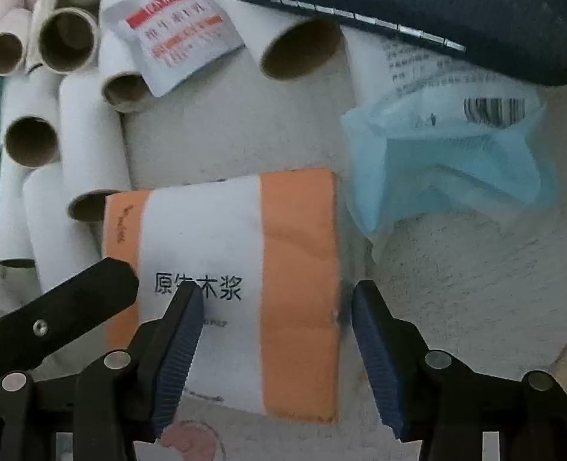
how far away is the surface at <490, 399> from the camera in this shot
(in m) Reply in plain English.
0.068 meters from the camera.
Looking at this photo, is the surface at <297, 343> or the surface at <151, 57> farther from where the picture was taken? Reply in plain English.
the surface at <151, 57>
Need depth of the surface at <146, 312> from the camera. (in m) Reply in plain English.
It's about 0.140 meters away.
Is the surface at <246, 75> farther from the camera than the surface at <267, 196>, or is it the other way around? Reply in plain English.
The surface at <246, 75>.
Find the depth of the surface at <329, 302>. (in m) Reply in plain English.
I'd say 0.118 meters.
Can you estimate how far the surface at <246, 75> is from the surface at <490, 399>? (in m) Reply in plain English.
The distance is about 0.173 meters.
